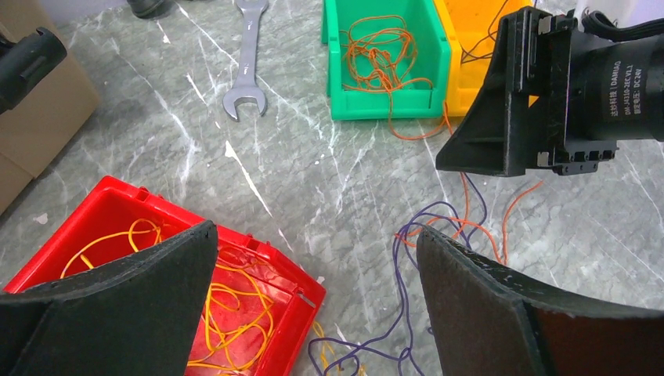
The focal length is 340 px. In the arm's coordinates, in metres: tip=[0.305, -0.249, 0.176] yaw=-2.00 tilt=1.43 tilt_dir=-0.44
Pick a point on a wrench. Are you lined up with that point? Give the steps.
Wrench: pixel (245, 92)
Where the gripper would land if lowered vertically: (309, 296)
Error right in the picture ≈ -0.081 m
Error up in the picture ≈ 0.230 m
Picture right, in the arm's axes = (cos(yaw), sin(yaw)) = (cos(-2.00), sin(-2.00)) = (-0.416, -0.909)
Picture up, in the arm's axes = (-sin(yaw), cos(yaw)) = (0.909, -0.416)
Move = error right × picture right + error up × picture up = -0.081 × (-0.416, -0.909) + 0.230 × (0.909, -0.416) = (0.243, -0.022) m
New position = tip + move = (0.305, -0.249) + (0.243, -0.022) = (0.548, -0.271) m
Length of the move = √(0.243² + (-0.022)²) = 0.244 m
Lined up (within 0.02 m)? 0.244 ≥ 0.02, so no
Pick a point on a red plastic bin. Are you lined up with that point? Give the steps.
Red plastic bin: pixel (118, 203)
Where the gripper would land if lowered vertically: (309, 296)
Error right in the picture ≈ -0.143 m
Error up in the picture ≈ 0.056 m
Picture right, in the arm's axes = (cos(yaw), sin(yaw)) = (cos(-2.00), sin(-2.00)) = (-0.416, -0.909)
Picture up, in the arm's axes = (-sin(yaw), cos(yaw)) = (0.909, -0.416)
Move = error right × picture right + error up × picture up = -0.143 × (-0.416, -0.909) + 0.056 × (0.909, -0.416) = (0.110, 0.107) m
New position = tip + move = (0.305, -0.249) + (0.110, 0.107) = (0.415, -0.142) m
Length of the move = √(0.110² + 0.107²) = 0.153 m
Lined up (within 0.02 m)? 0.153 ≥ 0.02, so no
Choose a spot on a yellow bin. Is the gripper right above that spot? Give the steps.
Yellow bin: pixel (467, 16)
Where the gripper would land if lowered vertically: (309, 296)
Error right in the picture ≈ 0.198 m
Error up in the picture ≈ 0.379 m
Picture right, in the arm's axes = (cos(yaw), sin(yaw)) = (cos(-2.00), sin(-2.00)) = (-0.416, -0.909)
Picture up, in the arm's axes = (-sin(yaw), cos(yaw)) = (0.909, -0.416)
Move = error right × picture right + error up × picture up = 0.198 × (-0.416, -0.909) + 0.379 × (0.909, -0.416) = (0.262, -0.338) m
New position = tip + move = (0.305, -0.249) + (0.262, -0.338) = (0.567, -0.587) m
Length of the move = √(0.262² + (-0.338)²) = 0.428 m
Lined up (within 0.02 m)? 0.428 ≥ 0.02, so no
